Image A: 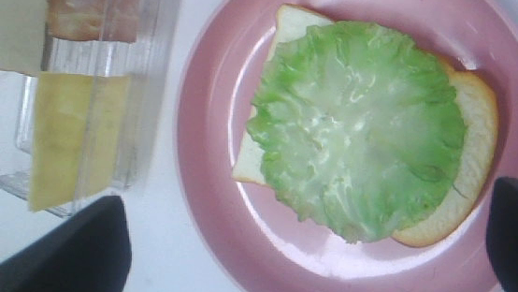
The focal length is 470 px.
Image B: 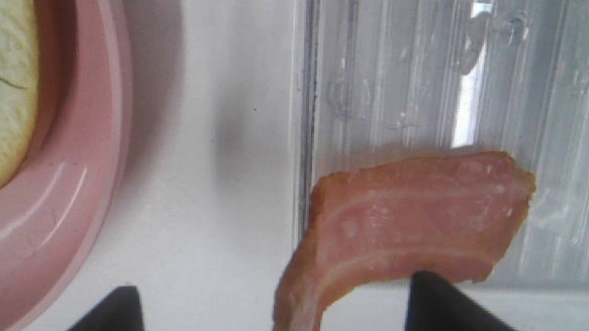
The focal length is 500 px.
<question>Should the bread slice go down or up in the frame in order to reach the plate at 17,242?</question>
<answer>down</answer>
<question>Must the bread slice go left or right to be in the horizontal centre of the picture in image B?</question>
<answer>right</answer>
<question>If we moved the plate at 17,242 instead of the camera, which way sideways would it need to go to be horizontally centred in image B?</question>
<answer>right</answer>
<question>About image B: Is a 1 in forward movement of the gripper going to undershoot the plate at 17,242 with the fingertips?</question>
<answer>yes</answer>
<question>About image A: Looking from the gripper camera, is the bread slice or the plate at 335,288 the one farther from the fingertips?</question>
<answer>the plate</answer>
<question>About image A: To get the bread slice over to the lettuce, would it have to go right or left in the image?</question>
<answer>left</answer>
